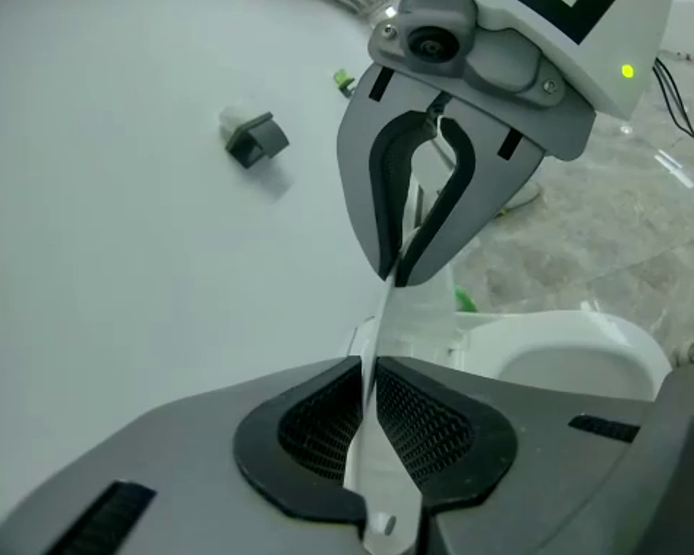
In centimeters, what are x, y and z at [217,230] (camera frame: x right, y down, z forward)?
(-36.3, -12.3, 56.6)

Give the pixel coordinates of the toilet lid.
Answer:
[575,357]

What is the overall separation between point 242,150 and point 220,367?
2.138 ft

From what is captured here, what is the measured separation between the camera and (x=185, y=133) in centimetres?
51.4

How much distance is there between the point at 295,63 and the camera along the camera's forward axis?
0.953m

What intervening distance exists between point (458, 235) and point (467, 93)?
0.059 metres

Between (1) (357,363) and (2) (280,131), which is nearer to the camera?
(1) (357,363)

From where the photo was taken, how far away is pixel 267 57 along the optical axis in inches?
31.45

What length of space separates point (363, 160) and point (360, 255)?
3.012ft

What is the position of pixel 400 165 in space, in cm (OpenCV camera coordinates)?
(2.9, -6.2, 10.9)

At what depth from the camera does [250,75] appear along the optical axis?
27.92 inches

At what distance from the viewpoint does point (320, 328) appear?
0.752 m

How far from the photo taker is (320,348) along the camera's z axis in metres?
0.732

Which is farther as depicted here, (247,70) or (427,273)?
(247,70)

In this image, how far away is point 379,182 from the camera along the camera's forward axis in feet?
0.313

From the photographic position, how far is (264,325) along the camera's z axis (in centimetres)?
61.5

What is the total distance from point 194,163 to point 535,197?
5.289 feet

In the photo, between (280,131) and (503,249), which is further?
(503,249)
